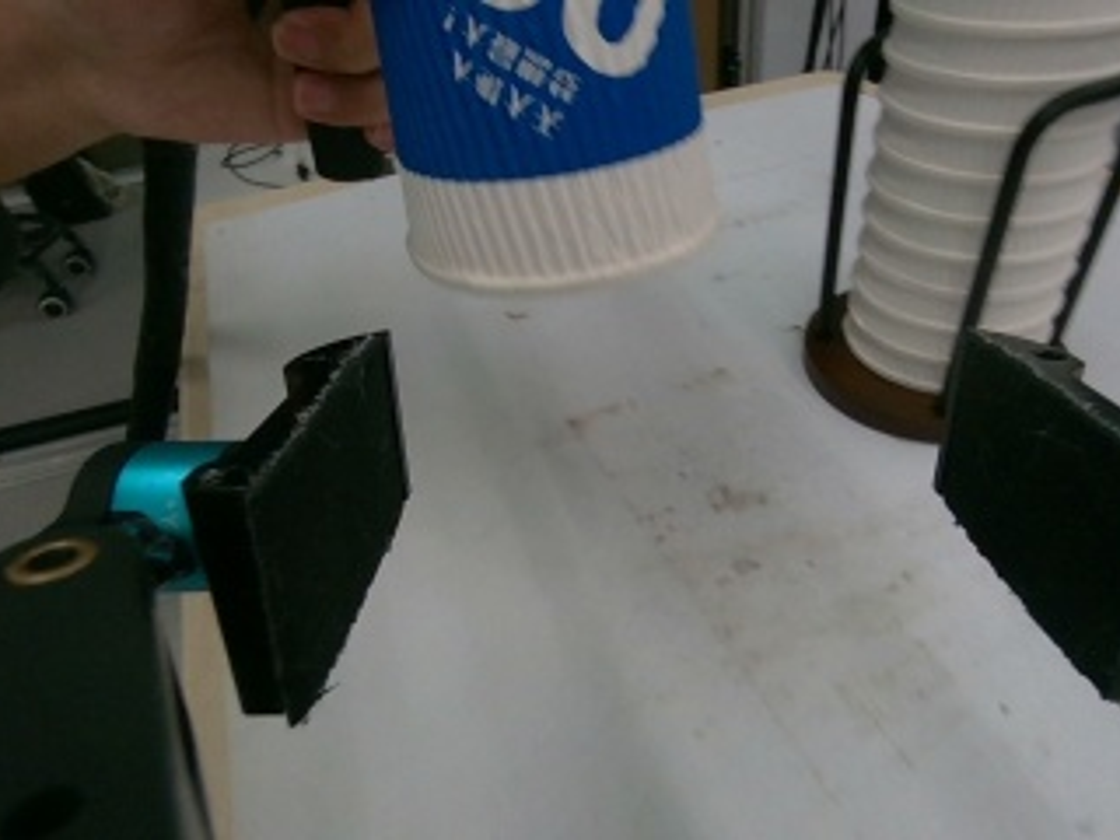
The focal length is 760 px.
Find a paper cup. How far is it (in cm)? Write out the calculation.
Position in the image: (558, 183)
Endpoints: (401, 154), (699, 111)
Apparent size = √((699 − 401)² + (154 − 111)²) = 301 px
Real size ≈ 6.1 cm
Distance = focal length × real size ÷ apparent size = 760 × 6.1 ÷ 301 = 15.4 cm
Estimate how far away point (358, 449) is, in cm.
9.5
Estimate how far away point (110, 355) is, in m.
1.561
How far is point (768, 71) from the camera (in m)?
1.977
